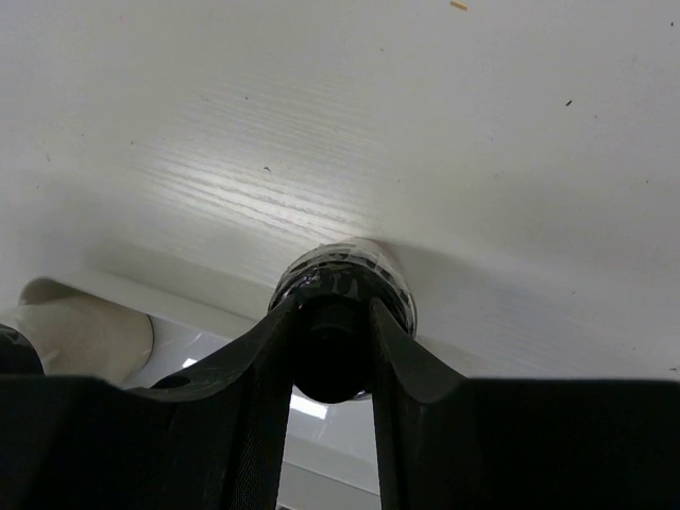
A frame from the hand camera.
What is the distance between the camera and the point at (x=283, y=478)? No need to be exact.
272 mm.
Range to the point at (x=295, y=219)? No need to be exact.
267 mm.
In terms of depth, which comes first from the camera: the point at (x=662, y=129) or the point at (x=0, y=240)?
The point at (x=662, y=129).
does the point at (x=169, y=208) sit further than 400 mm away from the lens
No.
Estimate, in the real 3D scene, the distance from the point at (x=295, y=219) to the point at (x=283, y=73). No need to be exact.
92 mm.
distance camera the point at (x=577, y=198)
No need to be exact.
244 mm.
